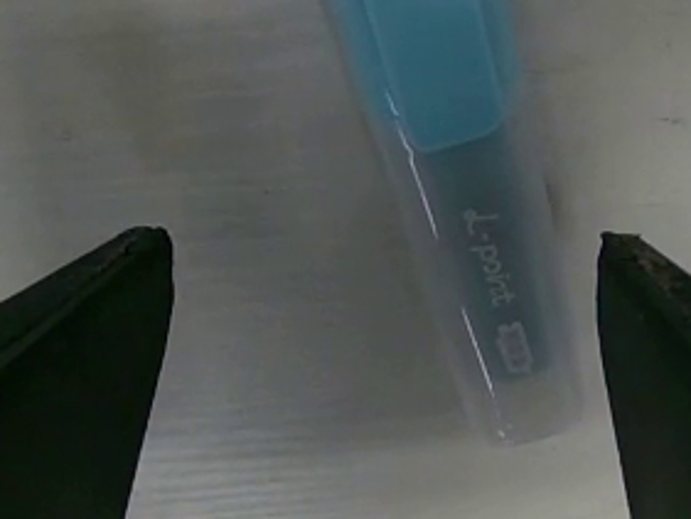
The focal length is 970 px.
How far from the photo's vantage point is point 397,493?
8.24 inches

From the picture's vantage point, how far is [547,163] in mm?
161

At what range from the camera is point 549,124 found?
0.156 m

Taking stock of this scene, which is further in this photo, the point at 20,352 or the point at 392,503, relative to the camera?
the point at 392,503

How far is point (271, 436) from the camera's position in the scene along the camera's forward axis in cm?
19.4

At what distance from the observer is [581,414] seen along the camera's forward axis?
184 mm

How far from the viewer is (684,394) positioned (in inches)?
3.91

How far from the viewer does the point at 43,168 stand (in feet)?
0.500

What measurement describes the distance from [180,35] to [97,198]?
0.104ft

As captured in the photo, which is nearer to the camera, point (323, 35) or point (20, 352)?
point (20, 352)

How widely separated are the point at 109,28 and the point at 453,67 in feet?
0.165

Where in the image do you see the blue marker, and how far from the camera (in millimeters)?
(438, 207), 150 millimeters

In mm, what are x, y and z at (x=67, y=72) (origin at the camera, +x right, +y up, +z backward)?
(-41, 28, -143)

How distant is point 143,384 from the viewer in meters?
0.141

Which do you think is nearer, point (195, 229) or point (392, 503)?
point (195, 229)

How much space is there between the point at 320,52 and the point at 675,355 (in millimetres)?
71

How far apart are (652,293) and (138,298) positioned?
6.9cm

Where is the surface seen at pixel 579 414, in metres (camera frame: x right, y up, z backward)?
(0.044, -0.029, -0.183)
